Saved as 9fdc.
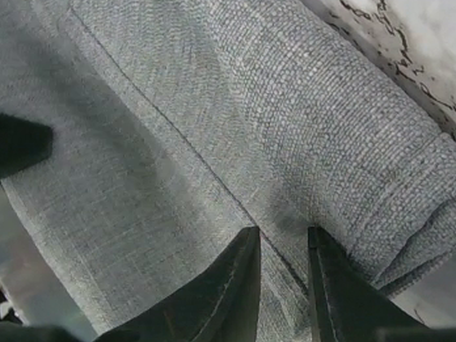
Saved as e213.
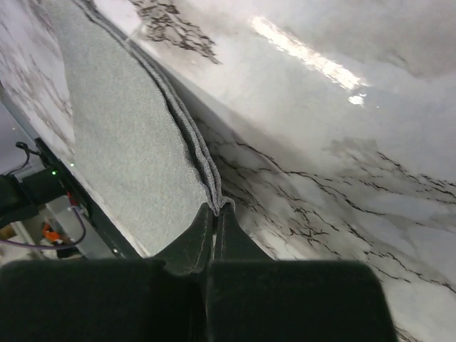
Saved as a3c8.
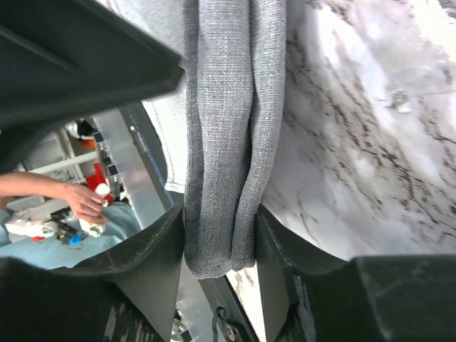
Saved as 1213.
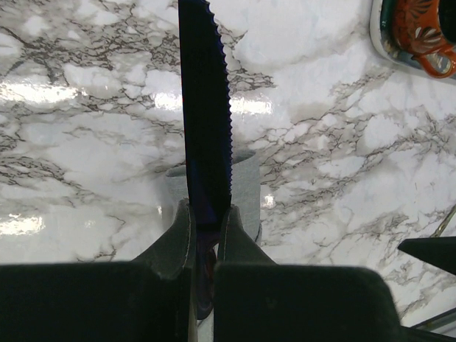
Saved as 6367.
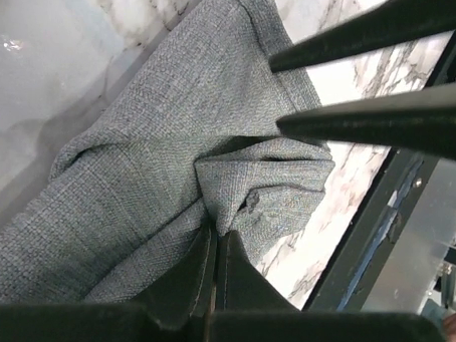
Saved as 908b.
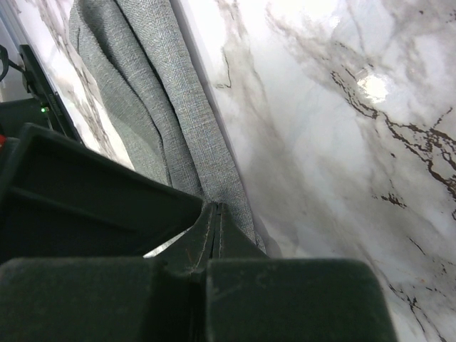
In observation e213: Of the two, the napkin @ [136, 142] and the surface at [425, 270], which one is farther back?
Probably the napkin @ [136, 142].
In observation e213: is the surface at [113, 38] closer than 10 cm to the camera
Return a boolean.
False
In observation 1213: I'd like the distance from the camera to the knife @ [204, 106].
Roughly 10.9 cm from the viewpoint.
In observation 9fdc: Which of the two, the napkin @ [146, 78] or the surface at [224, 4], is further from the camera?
Farther: the napkin @ [146, 78]
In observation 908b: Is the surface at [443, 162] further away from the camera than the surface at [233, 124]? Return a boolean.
False
